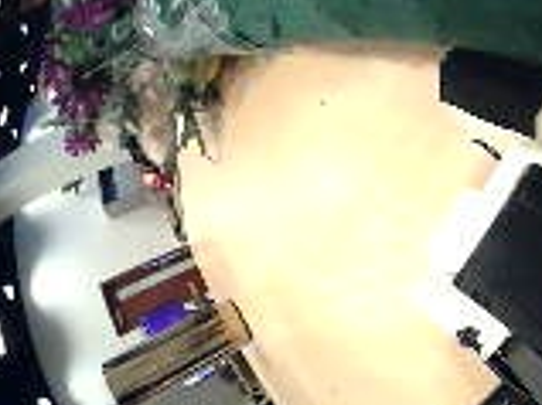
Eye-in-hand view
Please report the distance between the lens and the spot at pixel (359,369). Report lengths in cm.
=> 14.8 cm
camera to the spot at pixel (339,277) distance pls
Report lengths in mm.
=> 140 mm
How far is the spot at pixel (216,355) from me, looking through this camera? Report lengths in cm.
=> 43.2 cm
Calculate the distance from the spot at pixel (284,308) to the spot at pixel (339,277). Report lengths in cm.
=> 12.0 cm
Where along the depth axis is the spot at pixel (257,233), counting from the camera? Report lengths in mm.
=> 241 mm
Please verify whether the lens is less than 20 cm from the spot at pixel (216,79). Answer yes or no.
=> No
